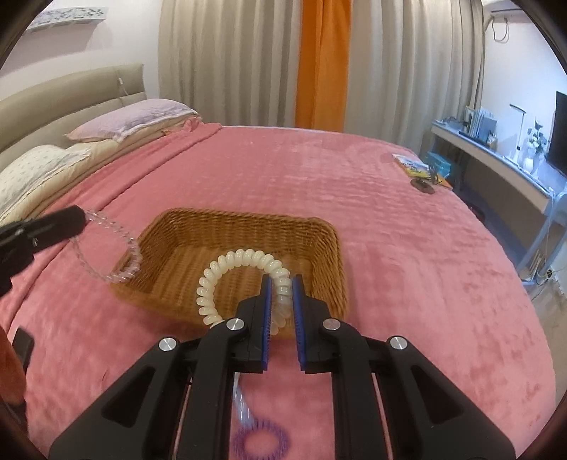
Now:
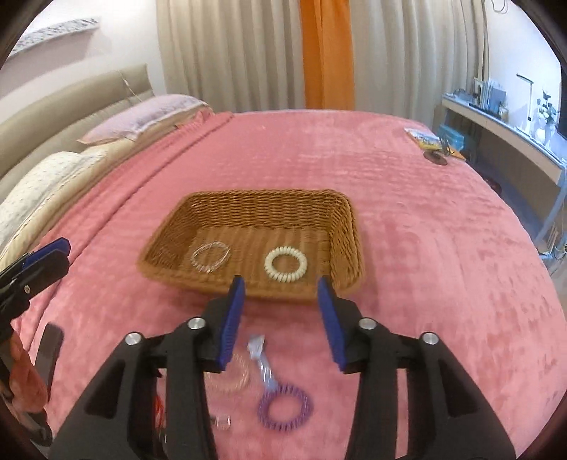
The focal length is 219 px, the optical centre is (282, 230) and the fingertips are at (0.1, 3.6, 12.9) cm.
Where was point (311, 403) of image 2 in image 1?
[290, 439]
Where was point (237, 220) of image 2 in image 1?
[216, 242]
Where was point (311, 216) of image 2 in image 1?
[293, 244]
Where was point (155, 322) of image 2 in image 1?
[126, 343]
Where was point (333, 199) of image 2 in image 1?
[319, 228]
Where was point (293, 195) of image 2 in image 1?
[277, 220]
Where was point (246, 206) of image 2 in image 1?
[226, 228]
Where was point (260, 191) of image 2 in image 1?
[243, 214]
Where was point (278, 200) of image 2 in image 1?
[260, 225]
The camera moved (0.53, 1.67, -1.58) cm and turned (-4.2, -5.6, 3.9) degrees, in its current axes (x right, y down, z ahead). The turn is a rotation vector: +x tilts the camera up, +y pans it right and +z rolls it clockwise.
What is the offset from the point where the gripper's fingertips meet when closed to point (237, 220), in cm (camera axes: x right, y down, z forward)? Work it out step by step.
Match in image 1: (216, 242)
Lens distortion: small
With the camera's turn undone = (216, 242) rotated by (4.2, 5.6, -3.9) degrees = (239, 229)
Shift in y = 229 - 220 = 9 px, too small to triangulate
Depth by eye: about 37.2 cm
Right of the camera = (x - centre x) * depth / focal length = (237 - 282) * 37.2 / 219 = -7.6 cm
Down from the camera = (y - centre y) * depth / focal length = (220 - 230) * 37.2 / 219 = -1.7 cm
From the fingertips = (right, down, depth) - fingertips = (-7.6, -1.7, 37.2) - (0.1, 3.6, 12.9) = (-7.7, -5.3, 24.3) cm
Between the fingers? no
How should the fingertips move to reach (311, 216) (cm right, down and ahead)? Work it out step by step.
Match in image 1: (293, 244)
Lens distortion: small
With the camera's turn undone = (293, 244) rotated by (4.2, 5.6, -3.9) degrees = (315, 226)
Shift in y = 226 - 216 = 10 px
Pixels from centre = 226 - 230 = -4 px
Depth = (focal length * move down - pixels from centre * move ahead) / shift = (219 * 1.67 - (-4) * (-1.58)) / 10 = (365.73 - 6.32) / 10 = 359.41 / 10 = 35.9 cm
Right of the camera = (x - centre x) * depth / focal length = (311 - 282) * 35.9 / 219 = 4.8 cm
Down from the camera = (y - centre y) * depth / focal length = (216 - 230) * 35.9 / 219 = -2.3 cm
From the fingertips = (right, down, depth) - fingertips = (4.8, -2.3, 35.9) - (0.1, 3.6, 12.9) = (4.7, -5.9, 23.0) cm
Between the fingers? no
